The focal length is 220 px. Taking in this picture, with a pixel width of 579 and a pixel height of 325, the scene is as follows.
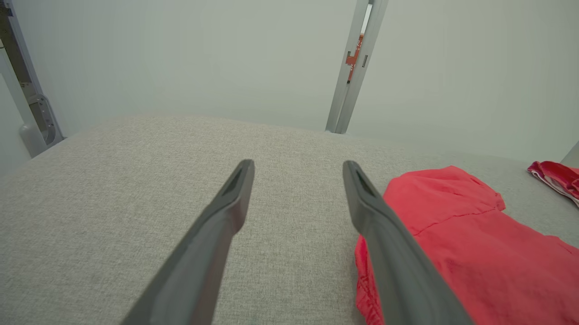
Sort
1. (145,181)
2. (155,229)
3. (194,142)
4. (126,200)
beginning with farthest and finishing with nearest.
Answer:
1. (194,142)
2. (145,181)
3. (126,200)
4. (155,229)

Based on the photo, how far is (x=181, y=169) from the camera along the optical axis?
0.285m

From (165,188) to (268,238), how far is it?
0.135 metres

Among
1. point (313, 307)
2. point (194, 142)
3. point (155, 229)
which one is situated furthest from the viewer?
point (194, 142)

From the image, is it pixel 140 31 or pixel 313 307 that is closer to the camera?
pixel 313 307

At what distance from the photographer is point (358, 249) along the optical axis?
0.198 metres

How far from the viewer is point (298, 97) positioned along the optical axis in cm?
71.6

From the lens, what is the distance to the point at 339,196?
0.280 metres

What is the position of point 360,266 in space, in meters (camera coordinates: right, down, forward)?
(0.062, 0.098, 0.190)

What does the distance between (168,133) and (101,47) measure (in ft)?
1.746

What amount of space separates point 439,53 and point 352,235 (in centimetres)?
68.2

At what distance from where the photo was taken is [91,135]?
1.135ft

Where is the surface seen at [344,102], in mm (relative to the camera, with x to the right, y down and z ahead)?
(181, -173, 728)

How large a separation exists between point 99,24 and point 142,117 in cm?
43.7

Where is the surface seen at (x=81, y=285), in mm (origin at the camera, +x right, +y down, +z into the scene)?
(-162, 102, 162)

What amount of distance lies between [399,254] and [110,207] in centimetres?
27.2

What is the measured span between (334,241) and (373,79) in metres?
0.604

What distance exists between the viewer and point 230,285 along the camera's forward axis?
0.178m

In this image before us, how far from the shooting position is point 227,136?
37.6cm

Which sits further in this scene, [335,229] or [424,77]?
[424,77]

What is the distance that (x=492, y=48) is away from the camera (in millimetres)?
632

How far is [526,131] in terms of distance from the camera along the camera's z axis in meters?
0.779

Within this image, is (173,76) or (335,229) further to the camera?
(173,76)
